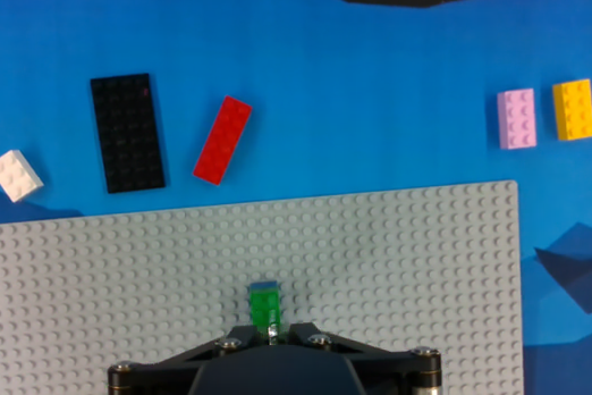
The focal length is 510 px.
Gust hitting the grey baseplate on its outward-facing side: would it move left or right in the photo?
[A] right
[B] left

A

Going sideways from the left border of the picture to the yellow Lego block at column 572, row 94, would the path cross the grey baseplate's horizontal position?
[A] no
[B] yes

B

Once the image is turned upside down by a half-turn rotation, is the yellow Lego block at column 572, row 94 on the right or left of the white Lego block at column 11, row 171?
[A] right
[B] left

B

